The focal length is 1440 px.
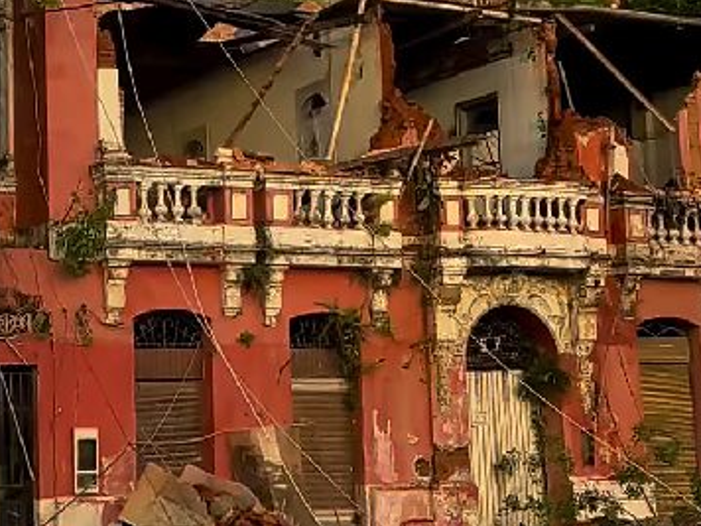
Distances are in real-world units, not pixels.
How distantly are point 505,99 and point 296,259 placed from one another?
528 cm

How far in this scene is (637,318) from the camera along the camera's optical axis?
20628mm

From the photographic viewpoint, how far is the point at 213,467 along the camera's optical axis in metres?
17.5

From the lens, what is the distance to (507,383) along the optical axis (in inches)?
787

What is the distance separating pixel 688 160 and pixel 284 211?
713 centimetres

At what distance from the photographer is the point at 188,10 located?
19.6m

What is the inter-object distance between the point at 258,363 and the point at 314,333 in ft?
3.57

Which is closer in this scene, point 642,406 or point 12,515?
point 12,515

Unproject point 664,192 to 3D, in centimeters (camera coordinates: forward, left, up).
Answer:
(2098, -453, 102)

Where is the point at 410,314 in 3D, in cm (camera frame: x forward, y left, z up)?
(1900, -79, -67)

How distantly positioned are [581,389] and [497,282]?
1944 mm

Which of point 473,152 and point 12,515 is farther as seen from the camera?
point 473,152

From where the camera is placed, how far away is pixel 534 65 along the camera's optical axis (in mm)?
21151

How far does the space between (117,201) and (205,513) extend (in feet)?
12.9

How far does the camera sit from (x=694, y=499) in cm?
1766

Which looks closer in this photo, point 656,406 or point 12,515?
point 12,515

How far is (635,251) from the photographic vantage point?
20502 millimetres

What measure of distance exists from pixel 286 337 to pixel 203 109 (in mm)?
6277

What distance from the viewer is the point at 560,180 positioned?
786 inches

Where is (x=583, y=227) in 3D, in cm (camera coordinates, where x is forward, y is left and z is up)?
(2016, -324, 49)

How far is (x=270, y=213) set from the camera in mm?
17974
